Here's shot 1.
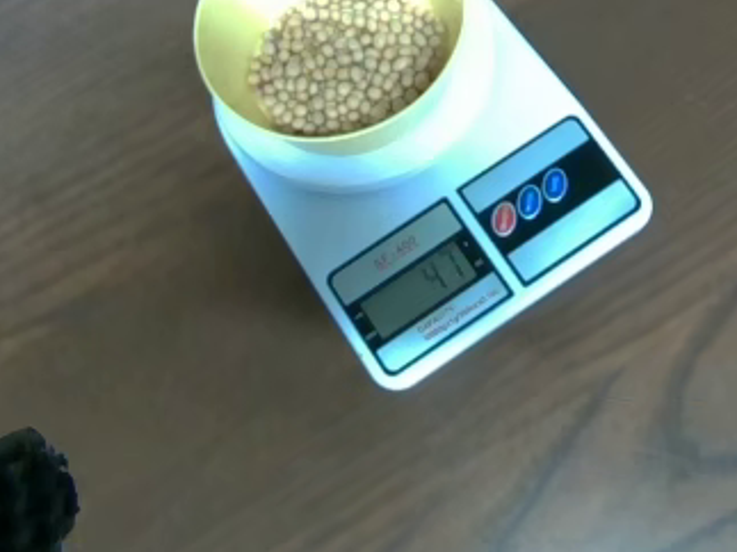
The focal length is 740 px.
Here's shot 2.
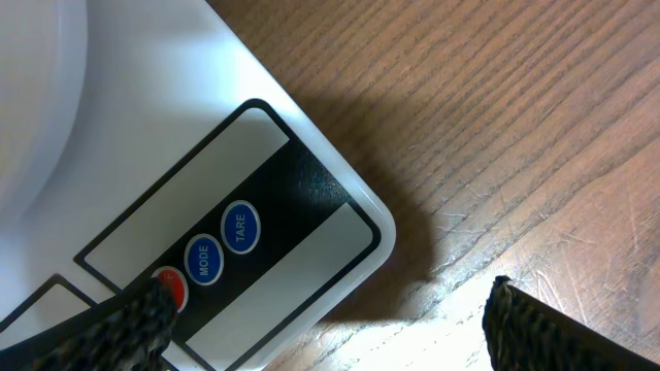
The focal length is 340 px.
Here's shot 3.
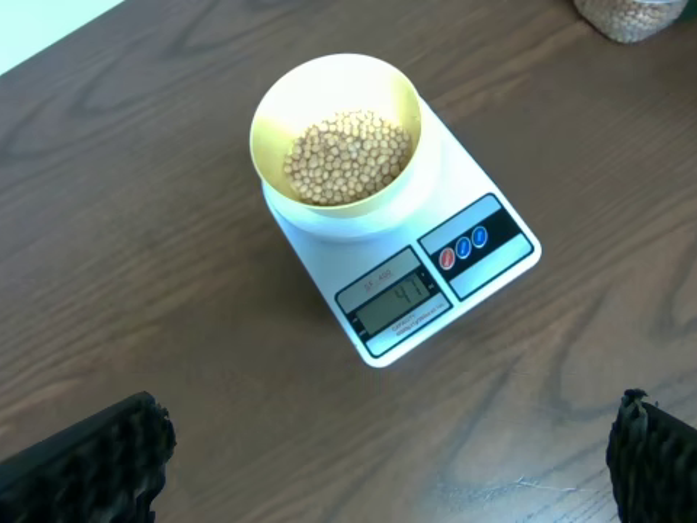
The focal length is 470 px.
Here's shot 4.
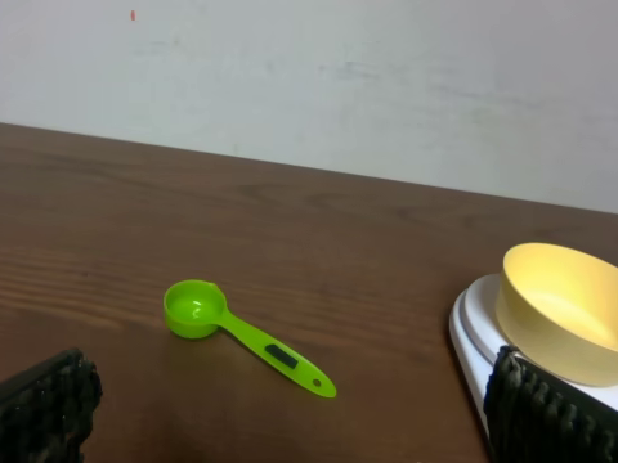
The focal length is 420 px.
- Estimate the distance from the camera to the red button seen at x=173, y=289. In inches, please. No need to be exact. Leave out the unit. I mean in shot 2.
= 4
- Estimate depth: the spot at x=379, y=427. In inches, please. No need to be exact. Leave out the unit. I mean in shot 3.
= 13
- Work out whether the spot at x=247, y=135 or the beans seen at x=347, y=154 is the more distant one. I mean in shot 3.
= spot at x=247, y=135
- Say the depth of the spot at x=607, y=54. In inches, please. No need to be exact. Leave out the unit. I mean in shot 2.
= 5
